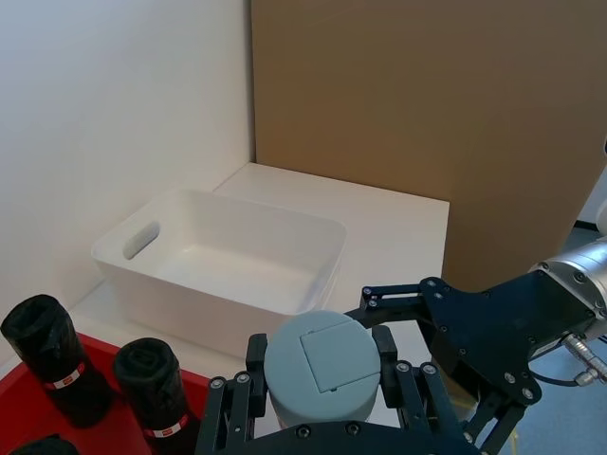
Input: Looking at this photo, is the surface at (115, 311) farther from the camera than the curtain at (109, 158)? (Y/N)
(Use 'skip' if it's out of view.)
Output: skip
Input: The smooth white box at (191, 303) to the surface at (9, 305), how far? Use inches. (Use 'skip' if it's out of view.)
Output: 8.9 inches
